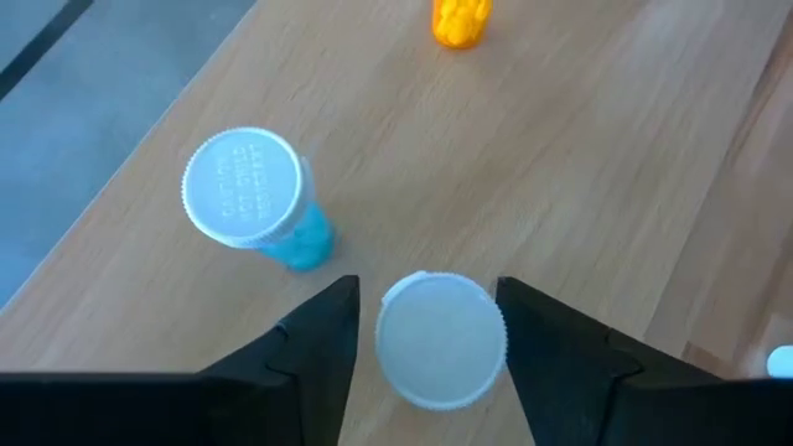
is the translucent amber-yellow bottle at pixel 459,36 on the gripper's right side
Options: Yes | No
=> Yes
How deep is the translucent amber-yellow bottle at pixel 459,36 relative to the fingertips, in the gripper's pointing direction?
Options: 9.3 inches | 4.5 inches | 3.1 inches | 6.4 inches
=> 3.1 inches
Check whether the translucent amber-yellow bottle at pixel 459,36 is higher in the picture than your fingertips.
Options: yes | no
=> yes
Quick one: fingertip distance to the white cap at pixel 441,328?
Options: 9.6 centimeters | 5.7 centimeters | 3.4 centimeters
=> 3.4 centimeters
